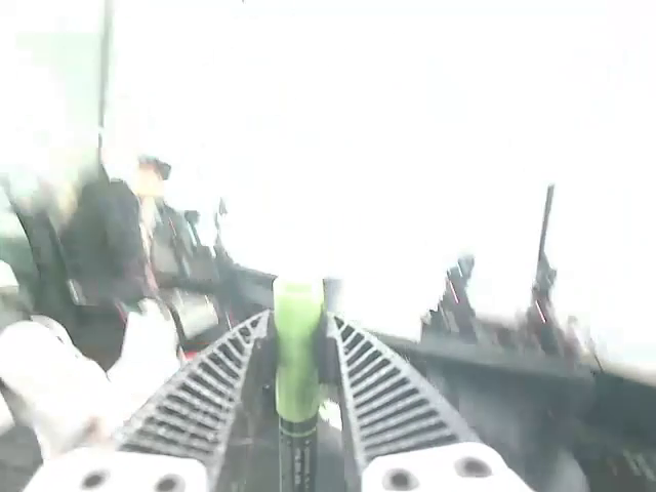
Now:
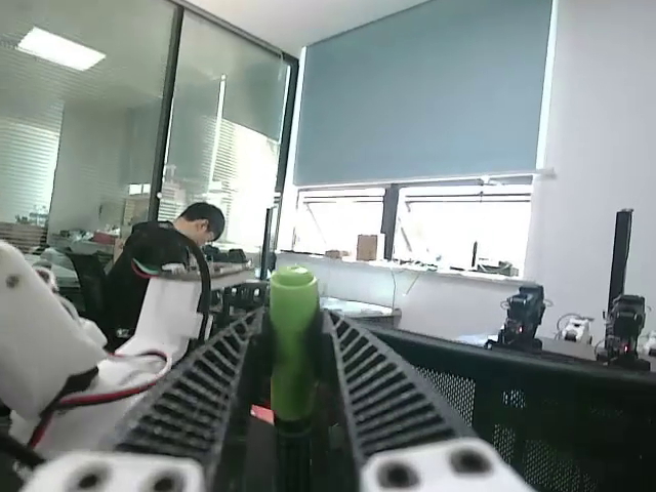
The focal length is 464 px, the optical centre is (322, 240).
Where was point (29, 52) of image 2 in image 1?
out of view
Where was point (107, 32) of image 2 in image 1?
out of view
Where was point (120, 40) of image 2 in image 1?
out of view
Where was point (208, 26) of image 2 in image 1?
out of view
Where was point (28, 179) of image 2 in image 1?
out of view
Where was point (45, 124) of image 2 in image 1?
out of view
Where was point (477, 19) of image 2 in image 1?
out of view
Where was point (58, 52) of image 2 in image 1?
out of view
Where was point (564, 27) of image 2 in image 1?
out of view
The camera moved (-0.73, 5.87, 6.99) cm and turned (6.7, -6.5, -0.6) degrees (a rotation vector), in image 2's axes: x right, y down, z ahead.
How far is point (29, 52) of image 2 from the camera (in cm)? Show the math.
Same point in image 1: out of view, so can't triangulate
Estimated depth ≈ 285.6 cm
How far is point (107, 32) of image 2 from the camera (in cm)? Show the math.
Same point in image 1: out of view, so can't triangulate
Estimated depth ≈ 310.5 cm
